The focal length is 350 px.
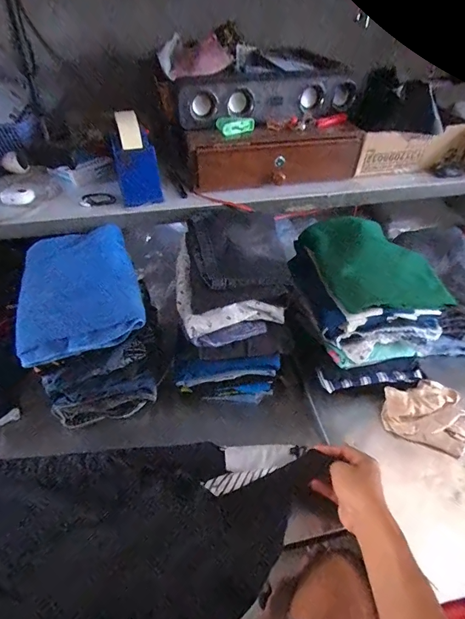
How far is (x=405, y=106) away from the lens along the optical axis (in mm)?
687

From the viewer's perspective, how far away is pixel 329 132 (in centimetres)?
70.0

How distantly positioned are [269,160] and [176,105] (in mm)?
201

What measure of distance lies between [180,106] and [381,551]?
759 millimetres

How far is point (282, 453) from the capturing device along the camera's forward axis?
559mm

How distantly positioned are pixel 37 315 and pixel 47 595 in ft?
1.28

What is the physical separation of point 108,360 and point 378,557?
47.0cm

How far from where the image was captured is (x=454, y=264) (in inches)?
27.65

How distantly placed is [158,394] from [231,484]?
226 millimetres

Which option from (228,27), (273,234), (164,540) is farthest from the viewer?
(228,27)

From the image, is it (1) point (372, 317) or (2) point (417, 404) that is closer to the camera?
(1) point (372, 317)

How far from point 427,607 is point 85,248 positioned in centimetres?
65.6

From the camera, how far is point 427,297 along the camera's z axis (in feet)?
1.92

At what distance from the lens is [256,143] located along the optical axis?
0.67 meters

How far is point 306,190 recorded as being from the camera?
70.3 cm

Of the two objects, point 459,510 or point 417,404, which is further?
point 417,404

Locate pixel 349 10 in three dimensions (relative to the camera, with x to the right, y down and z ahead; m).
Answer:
(0.279, -0.717, 0.833)

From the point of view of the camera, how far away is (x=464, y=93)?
32.28 inches

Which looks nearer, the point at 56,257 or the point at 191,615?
the point at 191,615

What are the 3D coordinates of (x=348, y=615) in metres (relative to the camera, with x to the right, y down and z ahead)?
(0.151, 0.400, 0.455)

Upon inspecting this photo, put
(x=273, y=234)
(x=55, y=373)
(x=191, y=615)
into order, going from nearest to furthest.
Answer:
(x=191, y=615)
(x=55, y=373)
(x=273, y=234)

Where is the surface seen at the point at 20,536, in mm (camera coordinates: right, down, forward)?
(-319, 342, 524)

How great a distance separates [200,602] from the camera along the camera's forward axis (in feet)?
1.56
